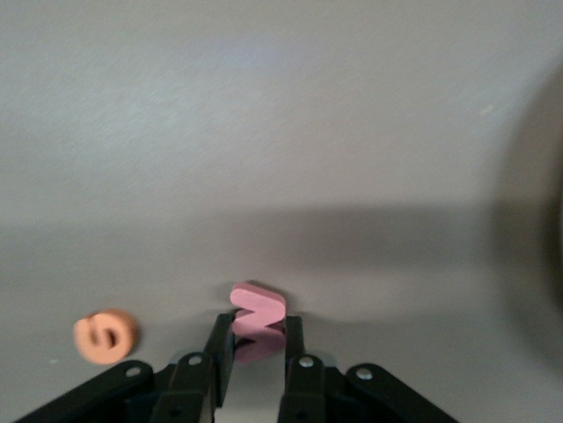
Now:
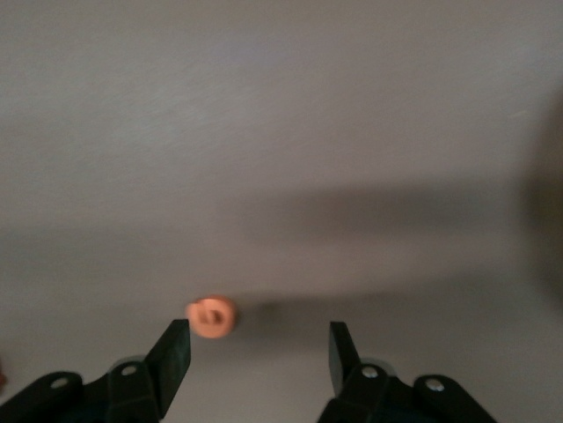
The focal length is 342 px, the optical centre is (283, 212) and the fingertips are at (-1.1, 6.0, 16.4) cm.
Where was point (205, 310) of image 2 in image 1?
[97, 329]
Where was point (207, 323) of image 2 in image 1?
[98, 345]
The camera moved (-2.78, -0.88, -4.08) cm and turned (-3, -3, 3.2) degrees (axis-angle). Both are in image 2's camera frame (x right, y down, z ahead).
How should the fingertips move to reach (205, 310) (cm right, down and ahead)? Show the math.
In image 1: (97, 329)
Lens distortion: small
Corrected for the turn = (97, 329) rotated by (3, 3, -3.2) degrees = (128, 316)
Parallax in x = 128 - 205 = -77 px
Pixels from centre = 128 - 283 = -155 px
Depth = (focal length * move right - pixels from centre * move ahead) / parallax = (342 * (-2.78) - (-155) * (-4.08)) / (-77) = (-950.76 - 632.4) / (-77) = -1583.16 / (-77) = 20.6 cm
Right of the camera = (x - centre x) * depth / focal length = (205 - 283) * 20.6 / 342 = -4.7 cm
Down from the camera = (y - centre y) * depth / focal length = (310 - 212) * 20.6 / 342 = 5.9 cm
Offset = (right, down, depth) - fingertips = (-4.7, 5.9, 20.6) - (-1.1, 6.0, 16.4) = (-3.6, -0.1, 4.2) cm
Between the fingers? no
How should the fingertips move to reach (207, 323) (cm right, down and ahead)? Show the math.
In image 1: (98, 345)
Lens distortion: small
Corrected for the turn = (98, 345) rotated by (3, 3, -3.2) degrees = (131, 331)
Parallax in x = 131 - 207 = -76 px
Pixels from centre = 131 - 283 = -152 px
Depth = (focal length * move right - pixels from centre * move ahead) / parallax = (342 * (-2.78) - (-152) * (-4.08)) / (-76) = (-950.76 - 620.16) / (-76) = -1570.92 / (-76) = 20.7 cm
Right of the camera = (x - centre x) * depth / focal length = (207 - 283) * 20.7 / 342 = -4.6 cm
Down from the camera = (y - centre y) * depth / focal length = (323 - 212) * 20.7 / 342 = 6.7 cm
Offset = (right, down, depth) - fingertips = (-4.6, 6.7, 20.7) - (-1.1, 6.0, 16.4) = (-3.5, 0.7, 4.3) cm
Between the fingers? no
